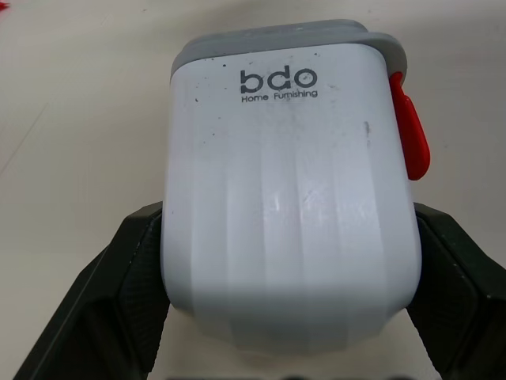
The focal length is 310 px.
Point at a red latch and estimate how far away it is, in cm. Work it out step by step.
Pixel: (415, 146)
Endpoints: (400, 72), (421, 177)
Apparent span = √((421 − 400)² + (177 − 72)²) = 107 px
Real span ≈ 3.1 cm
Distance from the camera = focal length × real span ÷ apparent span = 310 × 3.1 ÷ 107 = 9.0 cm
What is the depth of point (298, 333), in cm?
6.4
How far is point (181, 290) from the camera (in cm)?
6.5
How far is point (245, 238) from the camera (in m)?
0.065
